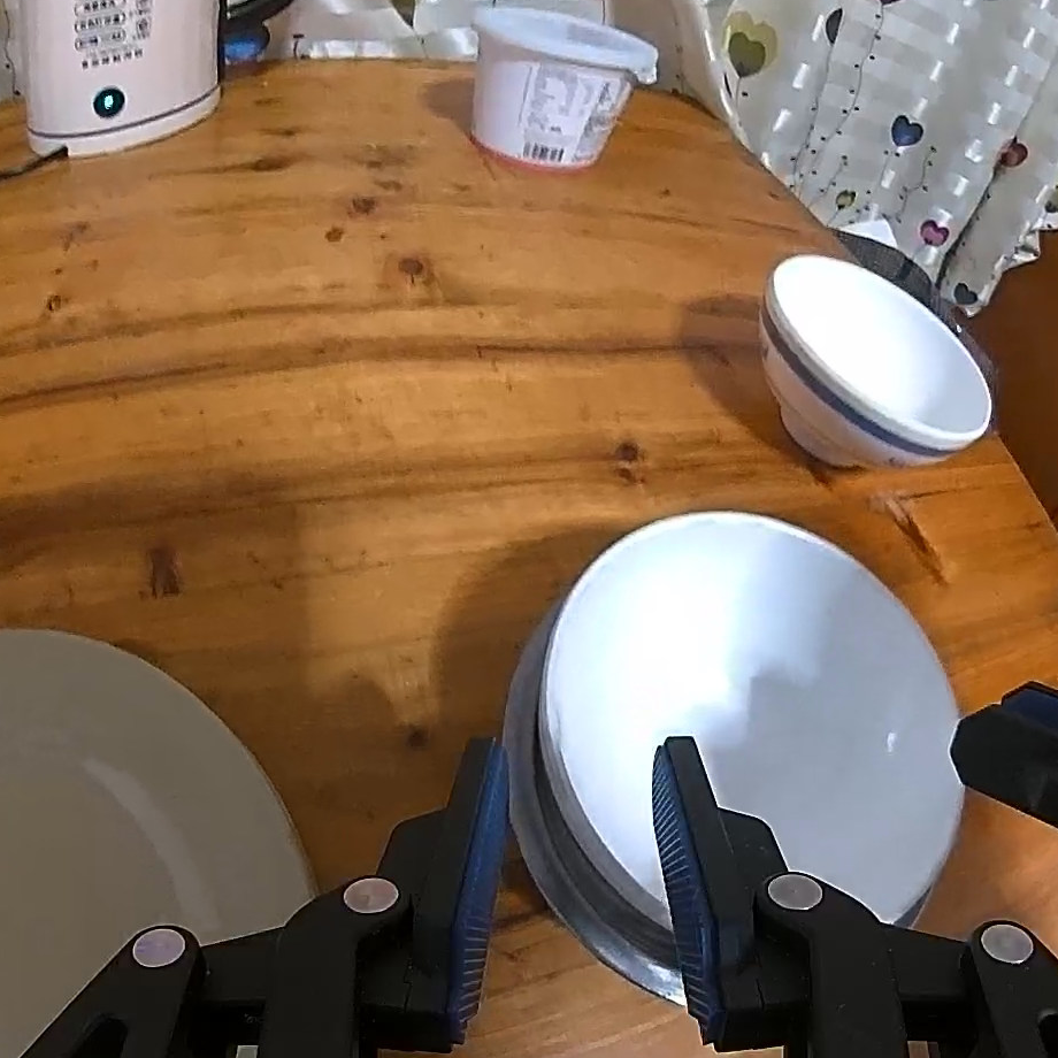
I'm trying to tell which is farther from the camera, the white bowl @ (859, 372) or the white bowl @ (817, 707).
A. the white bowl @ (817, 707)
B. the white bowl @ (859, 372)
B.
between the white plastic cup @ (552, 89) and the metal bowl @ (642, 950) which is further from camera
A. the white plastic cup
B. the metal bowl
A.
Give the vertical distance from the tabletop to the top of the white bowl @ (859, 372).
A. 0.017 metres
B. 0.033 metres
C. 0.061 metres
C.
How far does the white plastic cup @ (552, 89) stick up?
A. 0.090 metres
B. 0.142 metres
A.
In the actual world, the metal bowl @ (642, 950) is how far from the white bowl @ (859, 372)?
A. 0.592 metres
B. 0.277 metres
B.
